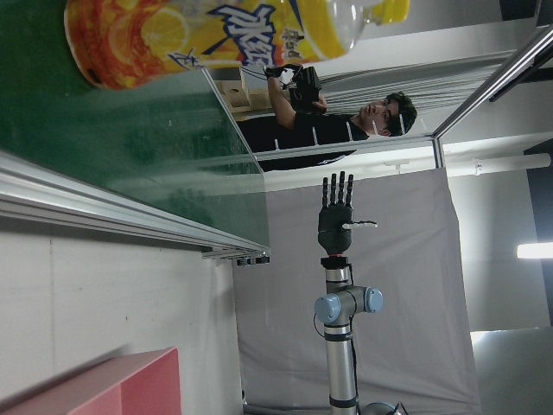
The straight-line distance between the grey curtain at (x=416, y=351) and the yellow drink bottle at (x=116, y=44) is 1629 mm.
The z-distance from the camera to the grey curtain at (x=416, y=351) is 1583 mm.
